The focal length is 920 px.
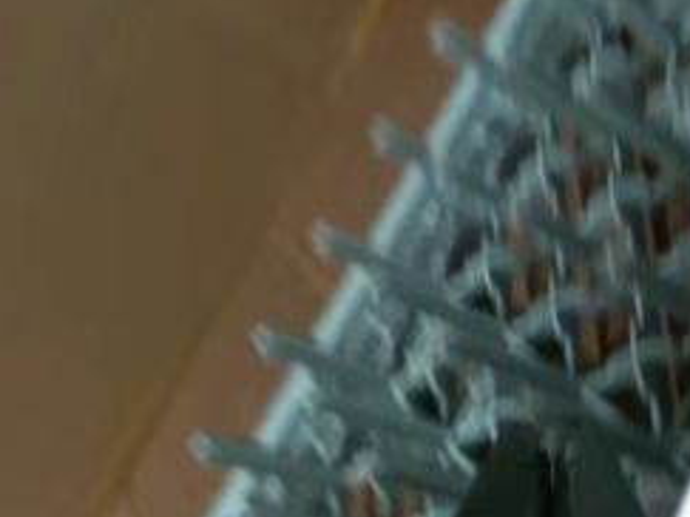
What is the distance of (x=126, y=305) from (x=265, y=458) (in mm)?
238

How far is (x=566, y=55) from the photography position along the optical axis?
464 millimetres

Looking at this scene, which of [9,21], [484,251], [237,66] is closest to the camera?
[484,251]

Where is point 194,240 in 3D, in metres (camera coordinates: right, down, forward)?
(-0.100, -0.014, 0.671)

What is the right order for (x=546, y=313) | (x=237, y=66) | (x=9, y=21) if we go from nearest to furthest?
1. (x=546, y=313)
2. (x=9, y=21)
3. (x=237, y=66)

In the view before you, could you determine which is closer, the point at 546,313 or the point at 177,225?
the point at 546,313

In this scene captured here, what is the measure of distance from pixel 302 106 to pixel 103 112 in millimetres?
133

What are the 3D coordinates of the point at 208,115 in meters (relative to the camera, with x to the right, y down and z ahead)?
(-0.089, -0.098, 0.648)

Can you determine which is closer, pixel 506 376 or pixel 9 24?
pixel 506 376

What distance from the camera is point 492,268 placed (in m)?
0.43

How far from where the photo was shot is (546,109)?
448 mm

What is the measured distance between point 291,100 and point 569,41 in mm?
256

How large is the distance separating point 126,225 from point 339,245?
26.0 centimetres

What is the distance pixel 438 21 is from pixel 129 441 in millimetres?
363

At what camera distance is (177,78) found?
631 mm

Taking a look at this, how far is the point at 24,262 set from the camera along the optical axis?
24.84 inches

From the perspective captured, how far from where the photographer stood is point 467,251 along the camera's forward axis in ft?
1.53

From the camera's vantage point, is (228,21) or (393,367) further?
(228,21)

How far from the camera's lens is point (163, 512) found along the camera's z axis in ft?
2.09

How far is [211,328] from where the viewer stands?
2.254 ft

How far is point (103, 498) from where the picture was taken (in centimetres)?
70.6

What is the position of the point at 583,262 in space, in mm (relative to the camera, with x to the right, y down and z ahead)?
(106, 2, 401)

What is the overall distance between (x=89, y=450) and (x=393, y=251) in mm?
306
